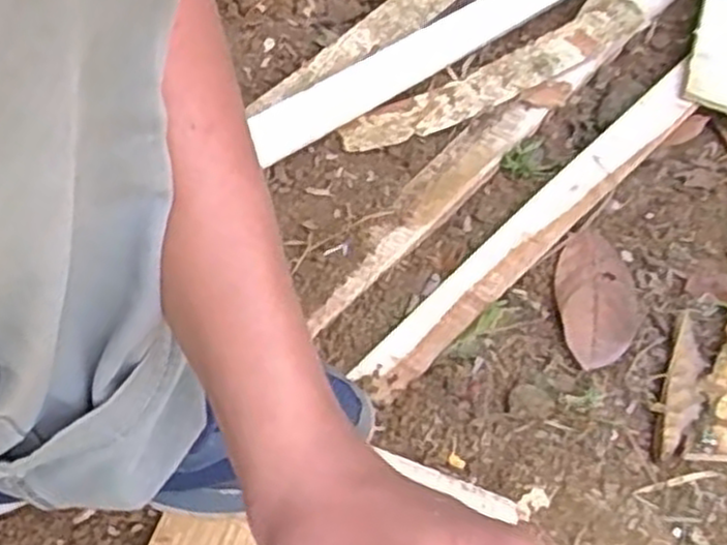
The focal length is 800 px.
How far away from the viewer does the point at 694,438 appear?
22.96 inches

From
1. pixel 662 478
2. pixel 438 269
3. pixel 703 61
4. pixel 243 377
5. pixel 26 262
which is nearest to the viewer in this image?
pixel 26 262

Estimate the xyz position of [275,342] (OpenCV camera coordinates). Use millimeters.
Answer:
(-30, 24, 271)

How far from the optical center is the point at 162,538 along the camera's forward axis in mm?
466

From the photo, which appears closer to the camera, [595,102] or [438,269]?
[438,269]

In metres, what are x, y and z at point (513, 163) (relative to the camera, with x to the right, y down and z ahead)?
(0.122, -0.091, 0.685)

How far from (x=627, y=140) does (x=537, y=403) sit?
250mm

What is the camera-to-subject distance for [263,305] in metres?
0.271

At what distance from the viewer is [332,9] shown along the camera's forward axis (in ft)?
2.311

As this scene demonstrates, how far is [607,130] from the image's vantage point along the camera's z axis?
2.302 feet

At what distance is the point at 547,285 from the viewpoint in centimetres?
62.2

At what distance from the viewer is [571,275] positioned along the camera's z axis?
62.4cm

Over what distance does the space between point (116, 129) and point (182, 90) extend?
3.8 centimetres

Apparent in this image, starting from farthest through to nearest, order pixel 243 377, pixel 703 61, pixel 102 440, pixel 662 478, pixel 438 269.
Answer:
pixel 703 61 > pixel 438 269 > pixel 662 478 > pixel 102 440 > pixel 243 377

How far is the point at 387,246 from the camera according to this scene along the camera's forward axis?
618 mm

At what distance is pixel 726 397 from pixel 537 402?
5.44 inches

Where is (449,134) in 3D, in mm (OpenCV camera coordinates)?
(71, -116, 686)

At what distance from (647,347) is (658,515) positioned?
0.124 metres

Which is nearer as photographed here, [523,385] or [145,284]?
[145,284]

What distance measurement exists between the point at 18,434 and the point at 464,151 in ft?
1.522

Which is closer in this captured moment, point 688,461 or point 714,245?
point 688,461

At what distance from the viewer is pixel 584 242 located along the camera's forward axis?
25.19 inches

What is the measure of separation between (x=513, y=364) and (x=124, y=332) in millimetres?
352
